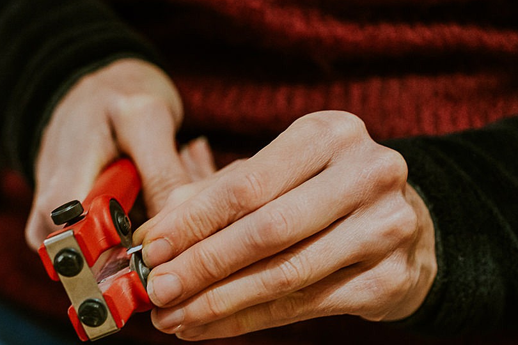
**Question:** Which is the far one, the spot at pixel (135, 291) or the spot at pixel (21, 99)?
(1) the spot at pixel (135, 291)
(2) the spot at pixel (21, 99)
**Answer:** 2

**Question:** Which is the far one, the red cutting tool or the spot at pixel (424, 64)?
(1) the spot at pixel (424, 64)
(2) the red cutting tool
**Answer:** 1

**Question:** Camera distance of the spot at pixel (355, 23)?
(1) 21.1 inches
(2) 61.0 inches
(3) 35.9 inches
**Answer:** 1

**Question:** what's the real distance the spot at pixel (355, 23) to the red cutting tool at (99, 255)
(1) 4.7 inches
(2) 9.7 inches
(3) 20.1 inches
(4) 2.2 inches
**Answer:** 2

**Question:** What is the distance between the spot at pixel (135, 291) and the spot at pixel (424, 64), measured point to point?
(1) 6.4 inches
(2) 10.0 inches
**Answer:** 2

